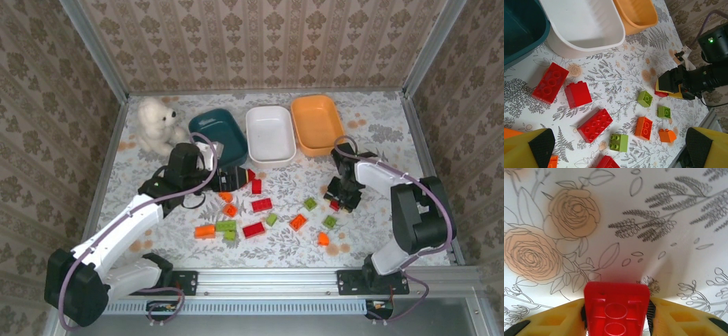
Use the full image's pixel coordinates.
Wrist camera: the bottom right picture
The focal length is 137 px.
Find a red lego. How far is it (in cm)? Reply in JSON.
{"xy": [616, 297], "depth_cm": 7.6}
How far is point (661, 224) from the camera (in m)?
0.072
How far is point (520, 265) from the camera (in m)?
0.089
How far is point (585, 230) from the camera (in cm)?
7.5
